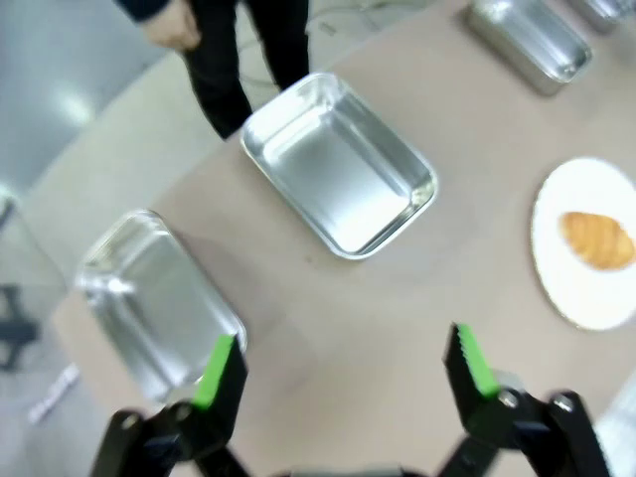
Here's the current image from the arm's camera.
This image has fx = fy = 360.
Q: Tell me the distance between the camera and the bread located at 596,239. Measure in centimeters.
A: 33.8 cm
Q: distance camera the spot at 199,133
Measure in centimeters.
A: 140.2 cm
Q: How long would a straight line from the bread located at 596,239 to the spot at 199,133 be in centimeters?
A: 142.1 cm
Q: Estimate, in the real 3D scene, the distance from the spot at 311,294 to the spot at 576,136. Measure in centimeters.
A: 42.0 cm
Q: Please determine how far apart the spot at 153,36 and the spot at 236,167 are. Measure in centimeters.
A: 35.0 cm
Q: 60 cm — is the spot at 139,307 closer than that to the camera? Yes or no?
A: yes
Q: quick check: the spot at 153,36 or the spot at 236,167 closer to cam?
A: the spot at 236,167
